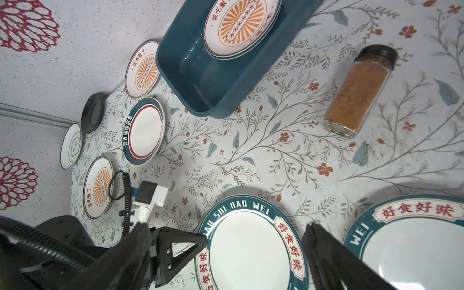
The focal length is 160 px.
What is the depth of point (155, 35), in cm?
51.0
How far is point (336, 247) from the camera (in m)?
0.07
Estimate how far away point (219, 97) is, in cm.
35.3
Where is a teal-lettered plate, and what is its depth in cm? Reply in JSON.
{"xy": [252, 256], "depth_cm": 26.7}
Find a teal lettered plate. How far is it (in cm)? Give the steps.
Position in the image: (144, 125)
Opposite edges: (141, 165), (145, 97)
Span in pixels = √((145 - 141)² + (165 - 97)²) = 68 px
True span ≈ 17.9 cm
Depth = focal length × true span / span in pixels = 160 × 17.9 / 68 = 42.1 cm
